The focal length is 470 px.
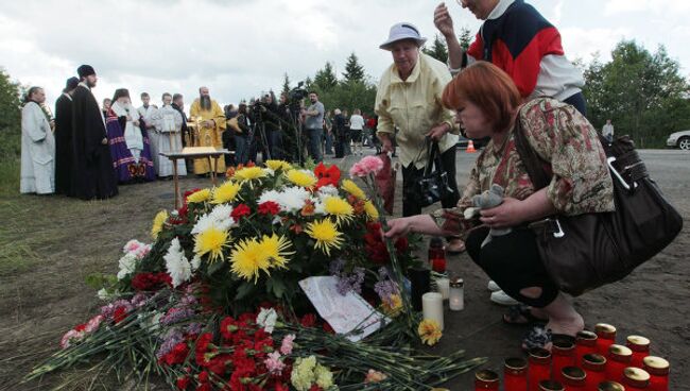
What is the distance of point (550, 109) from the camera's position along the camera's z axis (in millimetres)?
1745

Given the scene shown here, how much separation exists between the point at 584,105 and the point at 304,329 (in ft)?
5.48

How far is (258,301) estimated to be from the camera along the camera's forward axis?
2.22 metres

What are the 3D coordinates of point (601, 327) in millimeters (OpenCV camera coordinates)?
(946, 488, 1747)

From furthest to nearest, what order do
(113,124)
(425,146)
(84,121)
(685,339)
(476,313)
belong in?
(113,124)
(84,121)
(425,146)
(476,313)
(685,339)

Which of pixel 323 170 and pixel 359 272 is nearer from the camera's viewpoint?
pixel 359 272

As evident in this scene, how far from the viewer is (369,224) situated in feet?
8.37

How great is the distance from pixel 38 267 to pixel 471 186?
146 inches

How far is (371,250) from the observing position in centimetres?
240

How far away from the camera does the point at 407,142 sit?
3.54 metres

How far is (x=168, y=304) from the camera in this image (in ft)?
8.02

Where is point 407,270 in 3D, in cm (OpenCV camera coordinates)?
(34, 41, 259)

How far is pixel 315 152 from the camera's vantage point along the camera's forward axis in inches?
408

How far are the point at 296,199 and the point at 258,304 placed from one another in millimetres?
522

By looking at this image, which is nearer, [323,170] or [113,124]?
[323,170]

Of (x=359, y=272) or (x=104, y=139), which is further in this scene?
(x=104, y=139)

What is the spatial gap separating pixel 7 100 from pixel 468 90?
36.5 meters

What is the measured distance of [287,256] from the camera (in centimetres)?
216

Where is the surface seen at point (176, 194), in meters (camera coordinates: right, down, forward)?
(-1.85, -0.01, 5.19)

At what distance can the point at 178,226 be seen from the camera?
8.23 feet

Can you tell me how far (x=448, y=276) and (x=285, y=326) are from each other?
138 cm

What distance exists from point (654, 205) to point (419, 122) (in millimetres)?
1896

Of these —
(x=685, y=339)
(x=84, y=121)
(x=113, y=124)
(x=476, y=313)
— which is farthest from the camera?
(x=113, y=124)
